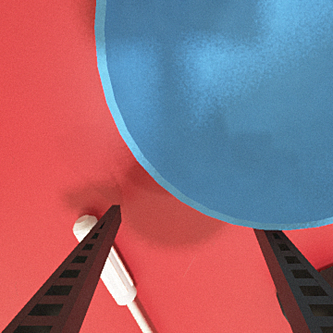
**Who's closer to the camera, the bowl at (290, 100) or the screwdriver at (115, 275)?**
That would be the bowl.

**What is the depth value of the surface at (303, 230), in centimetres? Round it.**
16 centimetres, roughly.

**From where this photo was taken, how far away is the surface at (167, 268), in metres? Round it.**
That's 0.18 metres.

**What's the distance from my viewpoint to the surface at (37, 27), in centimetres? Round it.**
13 centimetres or so.

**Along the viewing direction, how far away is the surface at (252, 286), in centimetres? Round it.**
Roughly 18 centimetres.

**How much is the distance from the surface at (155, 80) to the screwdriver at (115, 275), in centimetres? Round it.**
Just about 11 centimetres.

